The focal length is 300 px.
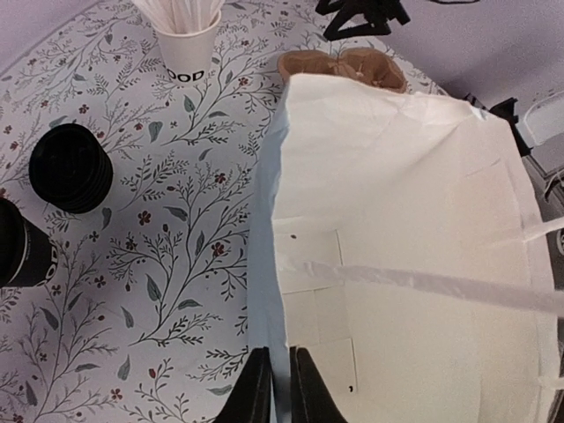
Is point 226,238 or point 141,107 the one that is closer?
point 226,238

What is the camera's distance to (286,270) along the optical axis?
0.325 m

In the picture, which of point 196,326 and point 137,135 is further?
point 137,135

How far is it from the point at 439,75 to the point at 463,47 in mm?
93

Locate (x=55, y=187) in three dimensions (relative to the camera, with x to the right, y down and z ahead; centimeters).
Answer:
(-24.0, -2.2, 26.0)

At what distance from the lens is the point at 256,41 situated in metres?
0.454

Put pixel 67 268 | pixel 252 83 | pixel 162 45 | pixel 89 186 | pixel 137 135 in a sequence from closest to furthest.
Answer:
pixel 89 186, pixel 67 268, pixel 162 45, pixel 137 135, pixel 252 83

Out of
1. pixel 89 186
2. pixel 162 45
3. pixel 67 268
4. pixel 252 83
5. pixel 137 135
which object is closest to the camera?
pixel 89 186

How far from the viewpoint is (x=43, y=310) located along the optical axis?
0.268m

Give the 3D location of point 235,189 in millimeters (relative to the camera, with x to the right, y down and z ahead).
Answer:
(-53, -21, 365)

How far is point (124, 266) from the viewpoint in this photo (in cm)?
30.9

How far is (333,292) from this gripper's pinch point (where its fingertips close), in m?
0.239

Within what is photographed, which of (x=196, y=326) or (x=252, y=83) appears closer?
(x=196, y=326)

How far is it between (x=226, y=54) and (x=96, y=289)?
387 millimetres

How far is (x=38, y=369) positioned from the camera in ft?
0.798

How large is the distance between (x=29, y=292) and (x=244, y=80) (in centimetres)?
41.6

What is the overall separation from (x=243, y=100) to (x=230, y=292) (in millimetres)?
262

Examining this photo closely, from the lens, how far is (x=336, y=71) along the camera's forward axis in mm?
413

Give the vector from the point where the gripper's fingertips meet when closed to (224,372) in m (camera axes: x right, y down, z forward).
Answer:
(-0.061, 0.130, 0.201)

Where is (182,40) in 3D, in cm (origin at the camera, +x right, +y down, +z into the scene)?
(-11.4, -19.6, 30.5)

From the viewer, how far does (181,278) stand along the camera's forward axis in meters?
0.319

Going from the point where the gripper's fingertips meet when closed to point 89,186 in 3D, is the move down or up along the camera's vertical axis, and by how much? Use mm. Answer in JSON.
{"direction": "up", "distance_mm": 73}

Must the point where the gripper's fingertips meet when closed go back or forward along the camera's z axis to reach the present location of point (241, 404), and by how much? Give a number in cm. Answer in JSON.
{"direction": "back", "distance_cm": 3.3}

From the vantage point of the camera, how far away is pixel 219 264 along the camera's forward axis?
33.3cm

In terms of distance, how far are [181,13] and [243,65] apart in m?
0.185

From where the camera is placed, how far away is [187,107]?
38.9 cm

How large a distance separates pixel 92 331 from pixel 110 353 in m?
0.032
